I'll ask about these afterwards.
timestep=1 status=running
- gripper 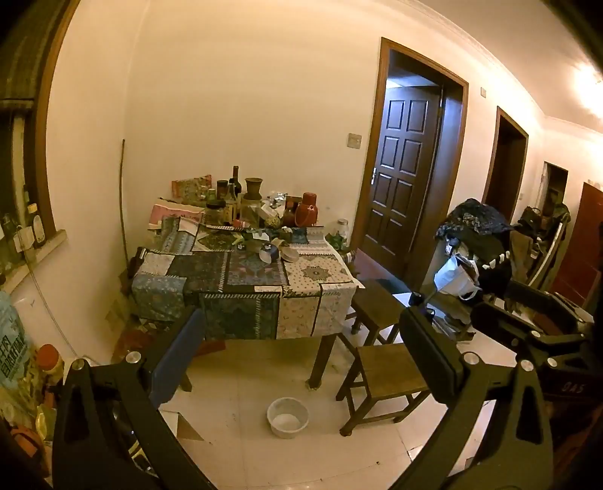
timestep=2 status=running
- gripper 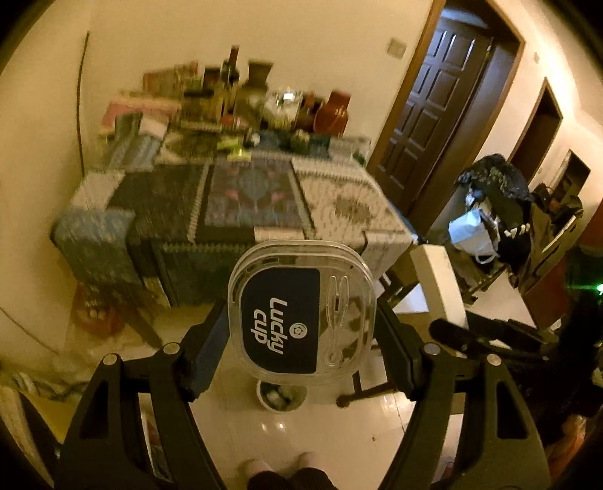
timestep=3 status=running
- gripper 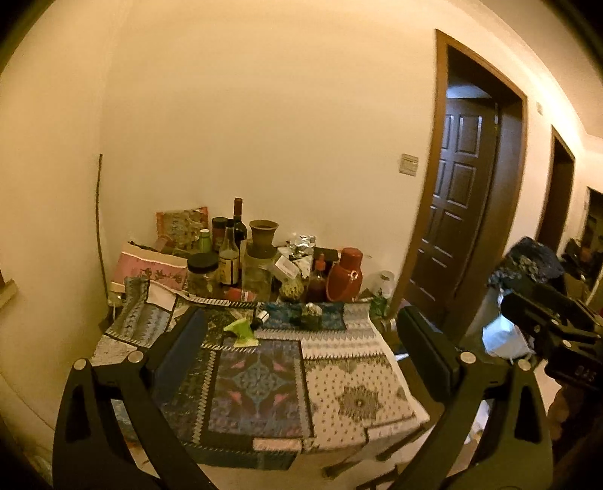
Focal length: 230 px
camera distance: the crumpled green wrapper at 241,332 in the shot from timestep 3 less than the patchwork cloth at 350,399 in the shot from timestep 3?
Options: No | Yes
No

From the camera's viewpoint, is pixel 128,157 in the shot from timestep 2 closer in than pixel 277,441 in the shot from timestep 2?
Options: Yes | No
Yes

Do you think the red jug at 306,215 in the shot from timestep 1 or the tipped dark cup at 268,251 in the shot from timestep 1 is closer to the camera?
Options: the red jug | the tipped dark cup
the tipped dark cup

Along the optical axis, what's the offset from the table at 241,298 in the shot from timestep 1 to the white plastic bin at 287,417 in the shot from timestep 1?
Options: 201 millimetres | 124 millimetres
201 millimetres

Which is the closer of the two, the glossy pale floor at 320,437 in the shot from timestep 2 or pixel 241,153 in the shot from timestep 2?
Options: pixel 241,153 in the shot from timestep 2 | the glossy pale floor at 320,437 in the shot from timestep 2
pixel 241,153 in the shot from timestep 2

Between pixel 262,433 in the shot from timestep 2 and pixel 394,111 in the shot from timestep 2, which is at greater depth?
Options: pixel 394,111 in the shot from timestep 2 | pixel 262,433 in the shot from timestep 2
pixel 394,111 in the shot from timestep 2

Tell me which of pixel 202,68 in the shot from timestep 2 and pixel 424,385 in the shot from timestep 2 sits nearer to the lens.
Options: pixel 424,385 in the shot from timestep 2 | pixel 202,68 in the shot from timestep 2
pixel 424,385 in the shot from timestep 2

